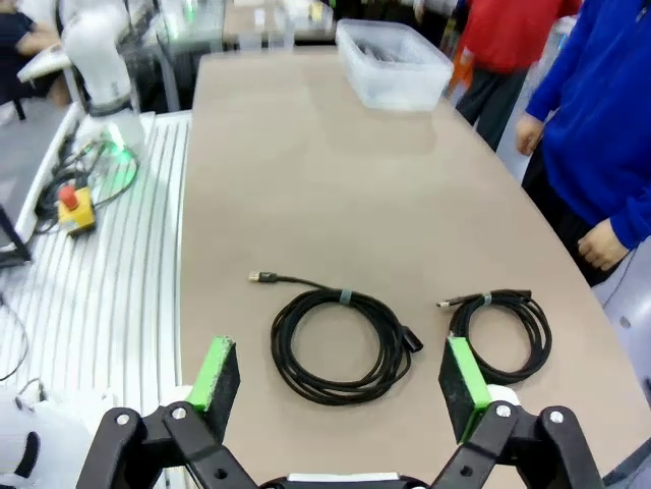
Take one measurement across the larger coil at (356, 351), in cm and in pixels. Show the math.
Actual size ≈ 16.1 cm
Edges: (271, 332), (409, 364)
Size in the image = sqrt((409 - 271)^2 + (364 - 332)^2) = 142 px
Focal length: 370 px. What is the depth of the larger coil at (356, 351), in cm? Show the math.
Depth = focal length * actual size / size in the image = 370 * 16.1 / 142 = 42.0 cm
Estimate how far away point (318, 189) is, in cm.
57.4
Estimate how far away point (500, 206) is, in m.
0.585
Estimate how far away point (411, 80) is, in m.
0.693
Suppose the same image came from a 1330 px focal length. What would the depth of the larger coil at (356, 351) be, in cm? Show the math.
Depth = focal length * actual size / size in the image = 1330 * 16.1 / 142 = 150.8 cm
